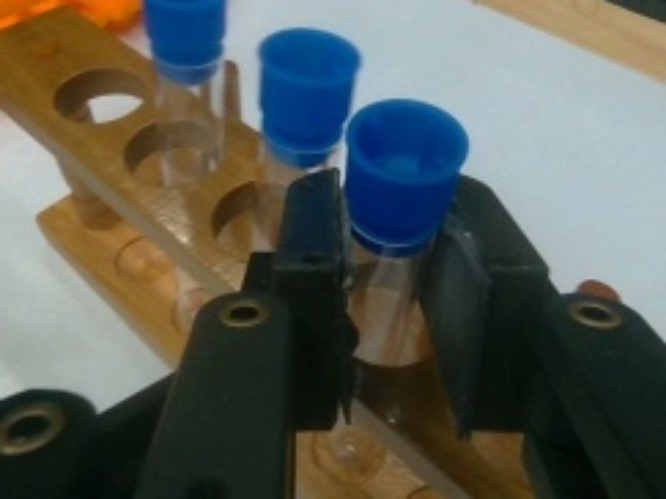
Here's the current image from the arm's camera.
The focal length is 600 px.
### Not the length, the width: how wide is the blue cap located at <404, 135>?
The blue cap located at <404, 135>: about 1.4cm.

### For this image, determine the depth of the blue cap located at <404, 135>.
7.7cm from the camera.

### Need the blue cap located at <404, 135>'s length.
Maybe 2.0cm.

